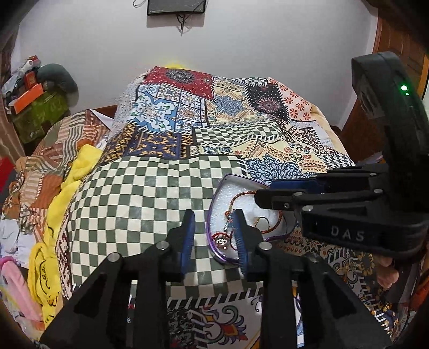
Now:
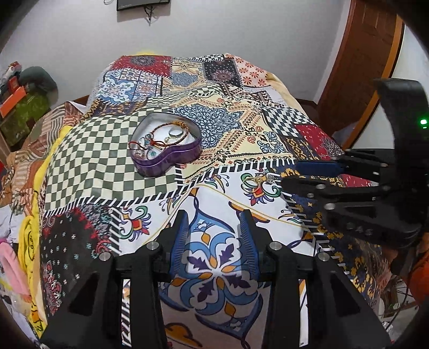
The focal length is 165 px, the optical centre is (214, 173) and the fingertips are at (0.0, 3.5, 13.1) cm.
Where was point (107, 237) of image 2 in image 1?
[194, 346]
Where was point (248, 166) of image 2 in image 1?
[337, 254]
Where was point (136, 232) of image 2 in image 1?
[229, 337]
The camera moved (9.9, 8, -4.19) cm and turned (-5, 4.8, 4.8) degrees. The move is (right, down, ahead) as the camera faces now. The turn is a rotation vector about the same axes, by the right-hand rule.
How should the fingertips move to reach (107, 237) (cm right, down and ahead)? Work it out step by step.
Same point in image 1: (194, 346)
Lens distortion: too large to triangulate
Depth by eye ≈ 13.6 cm
Right of the camera ≈ -11.2 cm
Down from the camera ≈ 6.7 cm
From the fingertips = (right, down, depth) - fingertips = (-11.2, 6.7, 13.6) - (0.0, 3.5, 13.1) = (-11.2, 3.2, 0.5) cm
If I closed now, would that point be between the fingertips? no
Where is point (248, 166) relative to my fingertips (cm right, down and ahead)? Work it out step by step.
Same point in image 1: (337, 254)
Lens distortion: too large to triangulate
Depth by eye ≈ 19.8 cm
Right of the camera = (x - centre x) * depth / focal length = (248 - 214) * 19.8 / 165 = 4.1 cm
Down from the camera = (y - centre y) * depth / focal length = (166 - 173) * 19.8 / 165 = -0.8 cm
From the fingertips = (right, down, depth) - fingertips = (4.1, -0.8, 19.8) - (0.0, 3.5, 13.1) = (4.1, -4.3, 6.7) cm
If I closed now, would that point be between the fingertips? no
